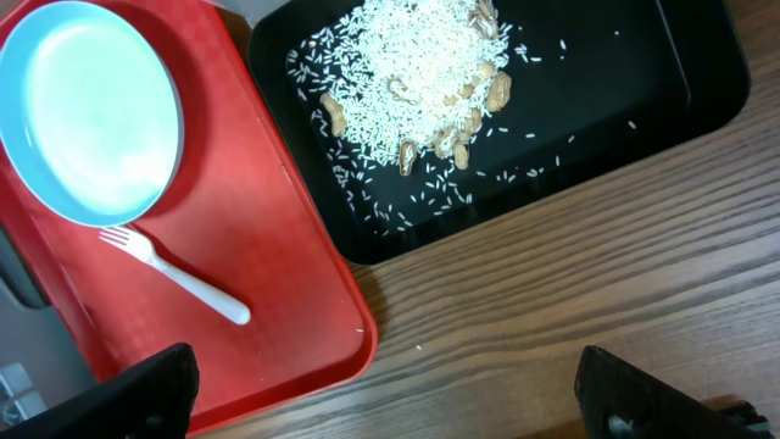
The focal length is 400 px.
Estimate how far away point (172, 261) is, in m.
0.365
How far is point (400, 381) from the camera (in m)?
0.344
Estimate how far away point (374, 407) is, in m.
0.354
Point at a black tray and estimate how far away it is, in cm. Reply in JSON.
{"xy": [651, 71], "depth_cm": 26.0}
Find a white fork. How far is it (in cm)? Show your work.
Position in the image: (120, 237)
Opposite edges: (107, 228), (250, 318)
Span in the image = sqrt((250 - 107)^2 + (318 - 228)^2) = 169 px
Actual span ≈ 16.1 cm
Distance from the camera = focal length * actual span / span in the image = 400 * 16.1 / 169 = 38.1 cm
